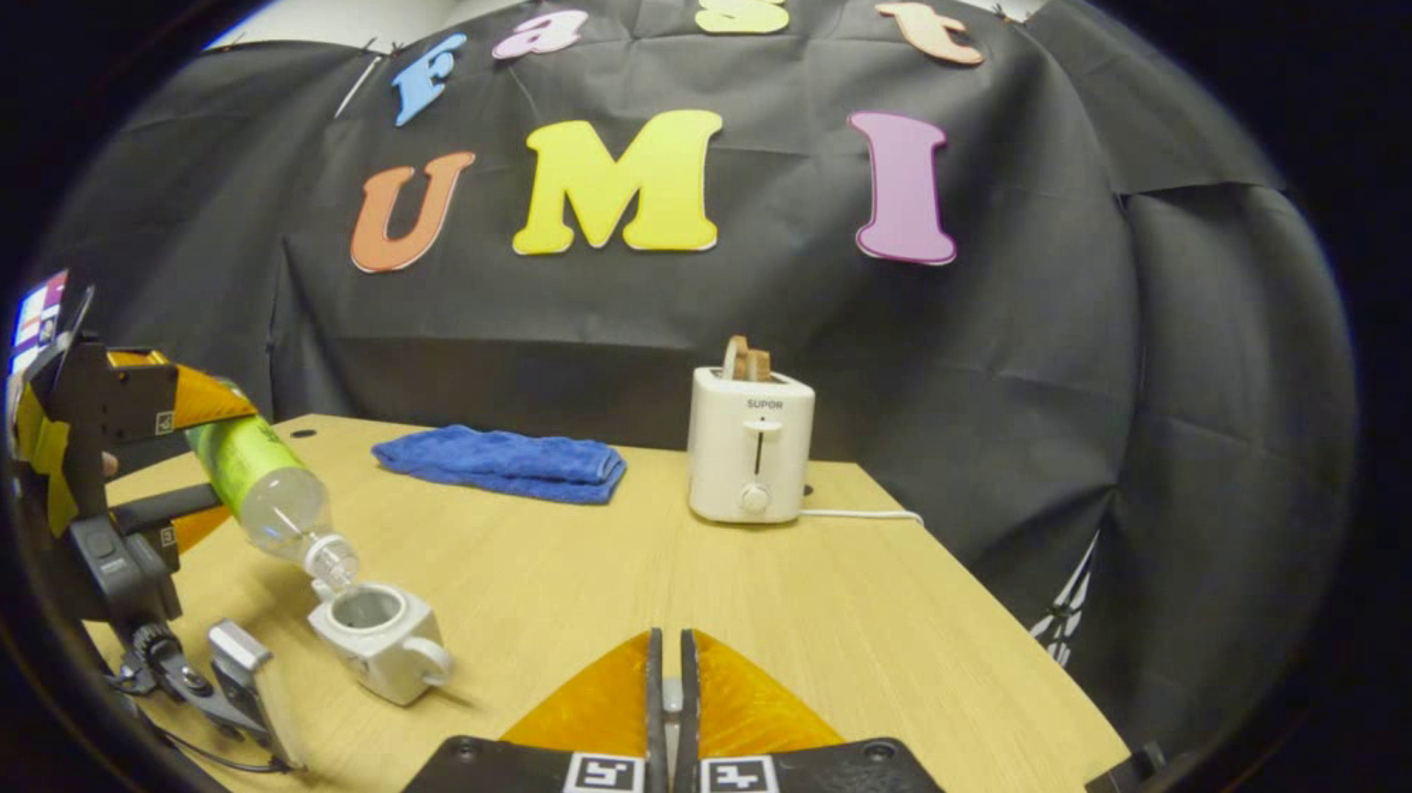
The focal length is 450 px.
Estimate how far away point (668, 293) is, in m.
0.65
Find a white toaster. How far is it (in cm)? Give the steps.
Position in the image: (751, 443)
Edges: (688, 440), (809, 453)
Apparent size = √((809 - 688)² + (453 - 440)²) = 122 px
Real size ≈ 13.0 cm
Distance = focal length · real size / apparent size = 450 · 13.0 / 122 = 48.0 cm
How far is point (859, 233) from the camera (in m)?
0.56
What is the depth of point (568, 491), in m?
0.52
